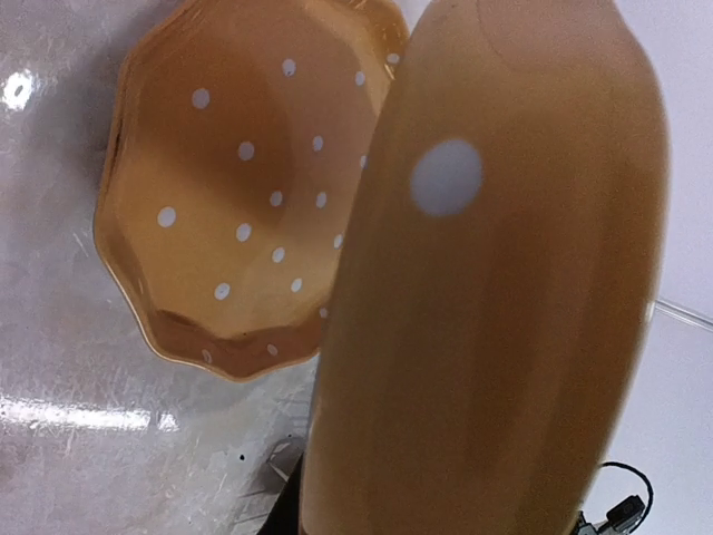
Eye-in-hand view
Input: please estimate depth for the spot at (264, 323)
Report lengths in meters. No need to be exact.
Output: 0.19 m from the camera.
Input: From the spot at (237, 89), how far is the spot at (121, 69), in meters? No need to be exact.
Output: I'd say 0.05 m.
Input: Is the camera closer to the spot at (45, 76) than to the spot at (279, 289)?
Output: yes
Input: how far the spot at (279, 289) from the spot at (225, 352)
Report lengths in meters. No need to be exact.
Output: Around 0.04 m.
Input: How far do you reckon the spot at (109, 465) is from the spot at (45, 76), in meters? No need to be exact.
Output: It comes to 0.17 m.
